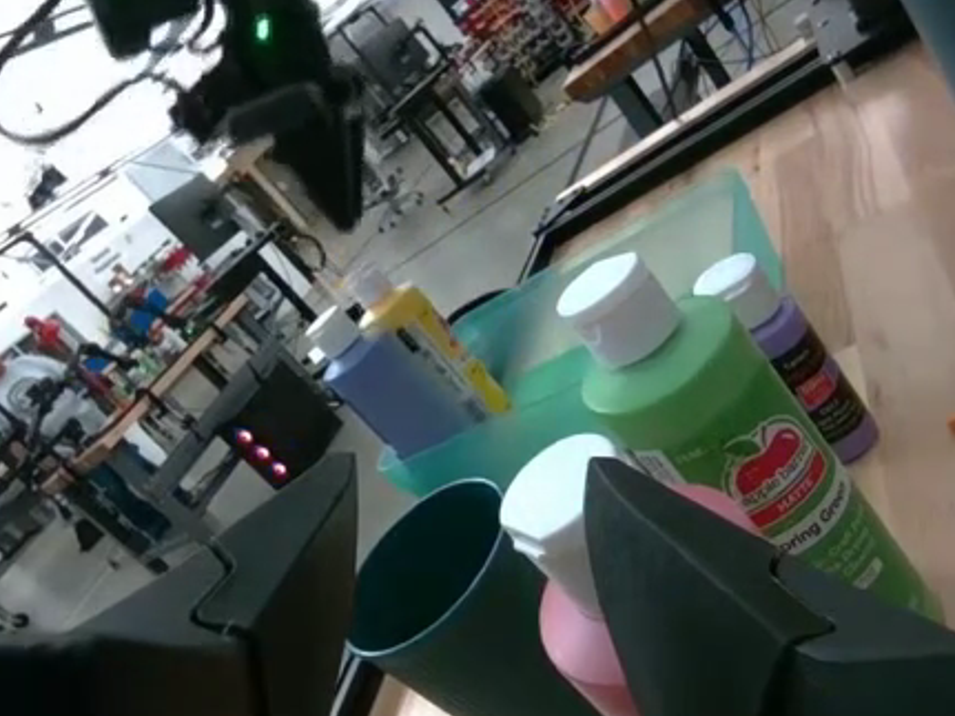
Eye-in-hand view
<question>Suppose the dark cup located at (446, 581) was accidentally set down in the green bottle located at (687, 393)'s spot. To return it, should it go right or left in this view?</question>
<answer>left</answer>
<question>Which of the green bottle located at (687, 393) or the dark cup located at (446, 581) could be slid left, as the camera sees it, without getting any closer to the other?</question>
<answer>the dark cup</answer>
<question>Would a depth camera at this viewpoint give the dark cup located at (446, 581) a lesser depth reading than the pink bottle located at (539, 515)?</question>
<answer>no</answer>
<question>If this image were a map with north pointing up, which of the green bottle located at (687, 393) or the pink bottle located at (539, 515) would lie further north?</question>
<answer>the green bottle</answer>
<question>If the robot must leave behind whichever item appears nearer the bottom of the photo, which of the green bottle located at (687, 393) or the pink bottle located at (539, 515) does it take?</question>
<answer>the green bottle</answer>
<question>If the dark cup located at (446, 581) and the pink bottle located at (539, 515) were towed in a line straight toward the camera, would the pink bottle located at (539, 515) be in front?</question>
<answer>yes</answer>
